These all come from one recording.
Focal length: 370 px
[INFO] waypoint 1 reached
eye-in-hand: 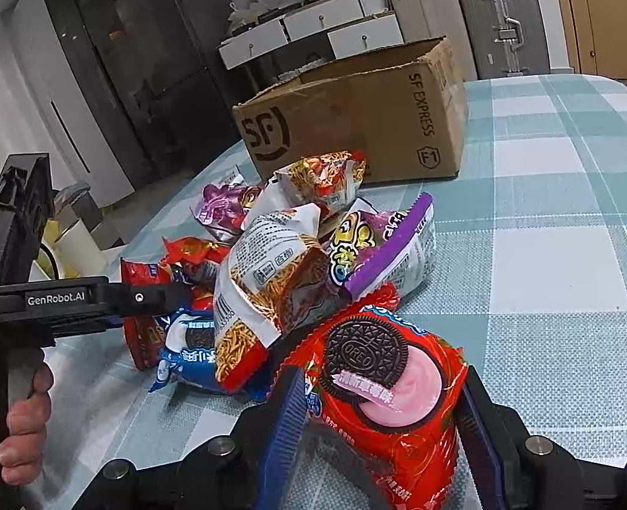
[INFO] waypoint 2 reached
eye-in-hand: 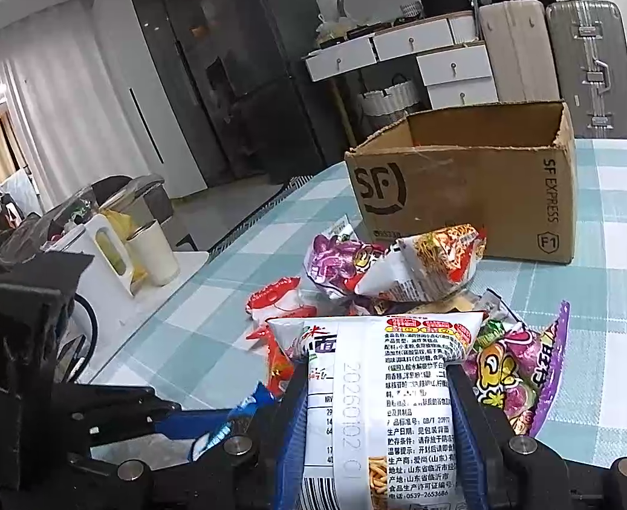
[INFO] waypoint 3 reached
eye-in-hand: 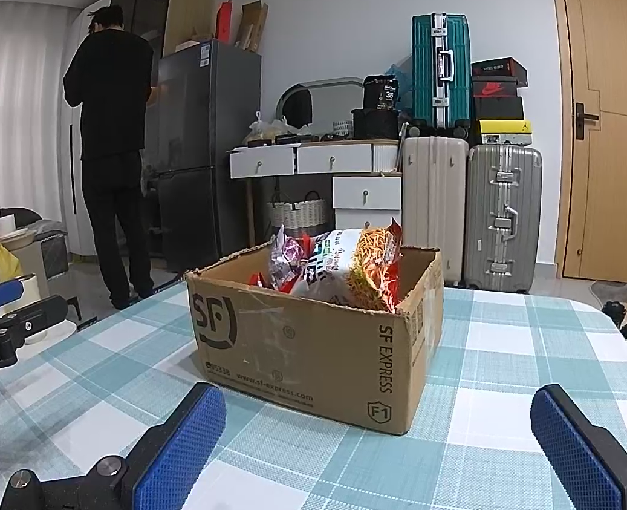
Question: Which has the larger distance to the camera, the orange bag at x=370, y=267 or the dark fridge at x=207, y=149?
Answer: the dark fridge

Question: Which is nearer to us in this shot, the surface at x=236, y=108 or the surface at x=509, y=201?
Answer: the surface at x=509, y=201

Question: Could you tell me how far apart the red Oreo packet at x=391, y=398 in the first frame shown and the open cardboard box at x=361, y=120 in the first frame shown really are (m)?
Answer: roughly 0.263 m

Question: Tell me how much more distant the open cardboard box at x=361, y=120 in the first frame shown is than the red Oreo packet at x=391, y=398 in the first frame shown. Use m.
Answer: roughly 0.209 m

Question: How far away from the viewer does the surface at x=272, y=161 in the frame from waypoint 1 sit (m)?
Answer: roughly 0.383 m

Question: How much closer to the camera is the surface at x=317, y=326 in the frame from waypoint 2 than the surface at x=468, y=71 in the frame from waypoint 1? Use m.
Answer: 1.525 m

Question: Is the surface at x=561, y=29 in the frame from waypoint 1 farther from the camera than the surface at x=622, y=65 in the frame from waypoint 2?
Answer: yes

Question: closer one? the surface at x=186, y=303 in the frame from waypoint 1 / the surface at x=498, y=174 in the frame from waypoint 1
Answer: the surface at x=186, y=303 in the frame from waypoint 1

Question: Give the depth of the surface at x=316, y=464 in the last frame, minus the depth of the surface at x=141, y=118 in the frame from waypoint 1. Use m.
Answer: -2.425 m

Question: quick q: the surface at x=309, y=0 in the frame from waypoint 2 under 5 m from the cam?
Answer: yes

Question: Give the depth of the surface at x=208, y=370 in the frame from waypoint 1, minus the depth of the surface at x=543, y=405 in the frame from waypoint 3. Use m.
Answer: 0.108 m

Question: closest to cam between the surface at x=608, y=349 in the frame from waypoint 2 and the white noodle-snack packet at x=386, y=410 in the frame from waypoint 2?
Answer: the white noodle-snack packet at x=386, y=410 in the frame from waypoint 2

